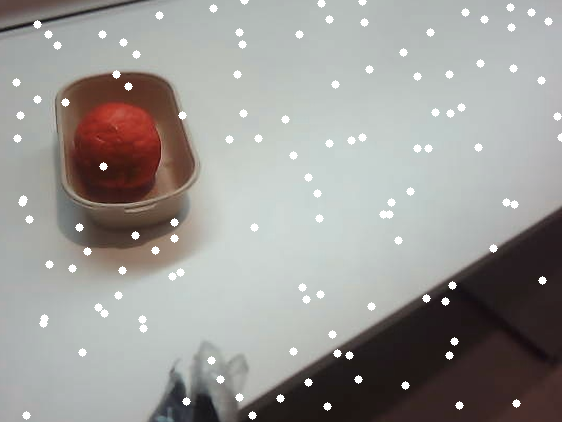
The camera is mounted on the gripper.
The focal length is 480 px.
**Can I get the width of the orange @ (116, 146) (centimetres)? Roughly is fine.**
7

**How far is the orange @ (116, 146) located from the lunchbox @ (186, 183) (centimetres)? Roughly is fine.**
7

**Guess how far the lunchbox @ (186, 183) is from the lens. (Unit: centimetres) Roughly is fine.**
38

